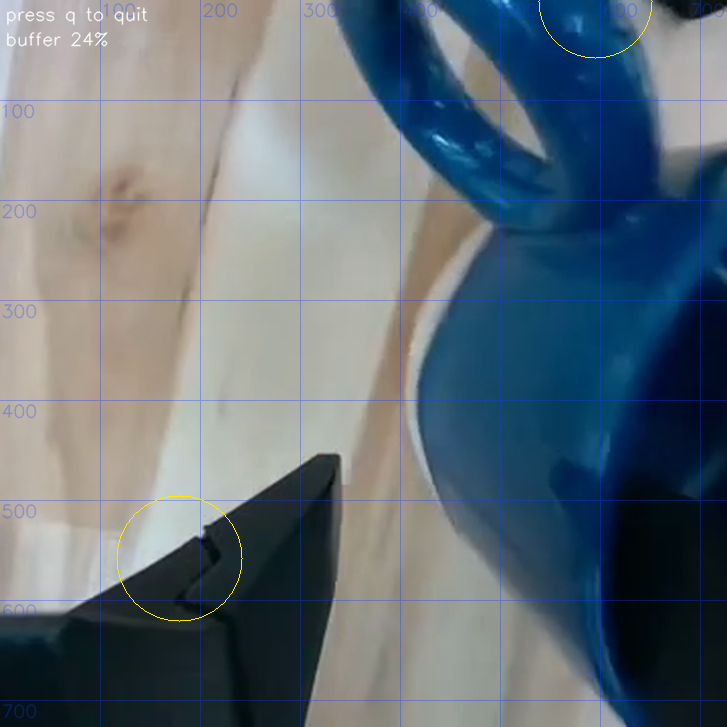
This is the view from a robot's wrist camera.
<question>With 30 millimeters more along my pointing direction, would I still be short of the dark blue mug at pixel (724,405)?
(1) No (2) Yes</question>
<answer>2</answer>
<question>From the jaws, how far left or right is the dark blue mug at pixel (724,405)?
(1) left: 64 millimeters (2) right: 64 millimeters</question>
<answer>2</answer>
